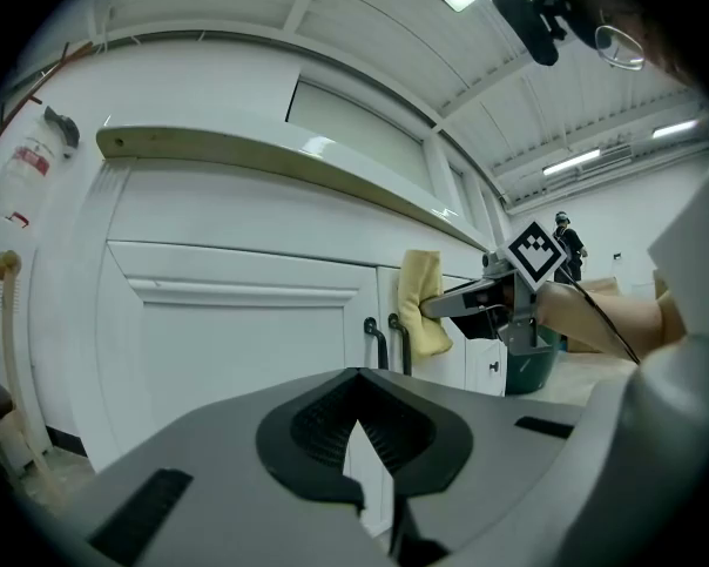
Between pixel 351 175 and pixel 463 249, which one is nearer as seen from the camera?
pixel 351 175

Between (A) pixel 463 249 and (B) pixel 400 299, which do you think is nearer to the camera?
(B) pixel 400 299

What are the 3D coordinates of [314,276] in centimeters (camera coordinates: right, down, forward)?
(-4.1, -0.7, 17.8)

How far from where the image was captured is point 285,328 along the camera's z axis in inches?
6.20

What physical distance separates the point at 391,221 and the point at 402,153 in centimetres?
186.1

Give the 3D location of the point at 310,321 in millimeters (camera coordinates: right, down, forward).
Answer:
(-44, 37, 171)

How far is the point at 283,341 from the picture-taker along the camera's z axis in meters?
0.154

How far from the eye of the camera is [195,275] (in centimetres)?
11.8

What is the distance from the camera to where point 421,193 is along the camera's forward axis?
0.894ft

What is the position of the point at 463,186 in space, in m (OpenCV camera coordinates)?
(1.777, -1.589, 2.404)

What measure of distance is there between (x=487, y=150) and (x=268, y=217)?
3.925m

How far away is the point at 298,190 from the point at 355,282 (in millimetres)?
123

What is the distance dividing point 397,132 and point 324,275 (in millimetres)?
2320

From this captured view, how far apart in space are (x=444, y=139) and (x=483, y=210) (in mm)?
1217

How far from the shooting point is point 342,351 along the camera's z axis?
184 millimetres

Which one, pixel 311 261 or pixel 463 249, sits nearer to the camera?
pixel 311 261

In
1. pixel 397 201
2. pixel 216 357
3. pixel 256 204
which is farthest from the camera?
pixel 397 201

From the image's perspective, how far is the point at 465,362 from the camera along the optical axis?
33.1 cm

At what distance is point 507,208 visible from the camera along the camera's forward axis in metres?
3.504

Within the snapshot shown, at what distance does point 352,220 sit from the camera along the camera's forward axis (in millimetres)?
214

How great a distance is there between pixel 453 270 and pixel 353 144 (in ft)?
4.504

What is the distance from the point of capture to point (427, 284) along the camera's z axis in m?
0.230

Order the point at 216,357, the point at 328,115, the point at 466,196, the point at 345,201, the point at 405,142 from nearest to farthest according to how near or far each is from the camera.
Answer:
the point at 216,357
the point at 345,201
the point at 328,115
the point at 405,142
the point at 466,196
